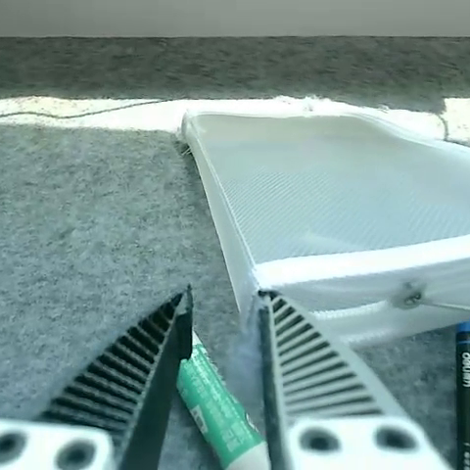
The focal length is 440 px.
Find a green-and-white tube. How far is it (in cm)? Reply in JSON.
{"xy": [220, 411], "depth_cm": 17.5}
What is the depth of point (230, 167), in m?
0.284
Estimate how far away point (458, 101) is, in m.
0.354
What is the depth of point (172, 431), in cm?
18.8
